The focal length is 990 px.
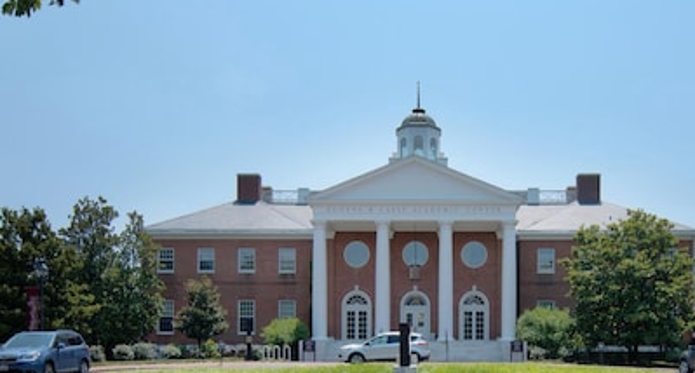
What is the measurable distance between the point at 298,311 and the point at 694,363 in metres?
31.8

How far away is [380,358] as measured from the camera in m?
39.8

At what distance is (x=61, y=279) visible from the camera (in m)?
42.0

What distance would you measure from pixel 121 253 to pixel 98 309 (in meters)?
4.62

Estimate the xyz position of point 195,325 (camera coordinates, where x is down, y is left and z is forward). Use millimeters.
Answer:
(7275, 7944, 52455)

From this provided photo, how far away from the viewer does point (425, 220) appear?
54.8 metres

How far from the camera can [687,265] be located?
44.6 metres

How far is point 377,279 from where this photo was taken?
54.3 meters

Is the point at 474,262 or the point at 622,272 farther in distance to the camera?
the point at 474,262

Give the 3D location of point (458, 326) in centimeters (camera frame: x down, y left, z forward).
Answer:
(817, -650, 5755)

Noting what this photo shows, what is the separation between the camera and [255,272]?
60.2m

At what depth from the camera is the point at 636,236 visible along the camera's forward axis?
1774 inches

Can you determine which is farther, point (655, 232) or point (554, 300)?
point (554, 300)

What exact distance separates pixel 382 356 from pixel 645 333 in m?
12.4

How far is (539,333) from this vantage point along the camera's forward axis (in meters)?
50.1

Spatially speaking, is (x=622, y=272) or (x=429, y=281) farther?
(x=429, y=281)

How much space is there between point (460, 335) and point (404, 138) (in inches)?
589

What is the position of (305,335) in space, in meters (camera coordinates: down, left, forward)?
(8.24, 2.30, 54.98)

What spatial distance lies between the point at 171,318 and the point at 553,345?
2311 centimetres

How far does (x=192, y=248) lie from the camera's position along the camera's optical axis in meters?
60.5

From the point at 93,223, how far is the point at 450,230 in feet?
62.5
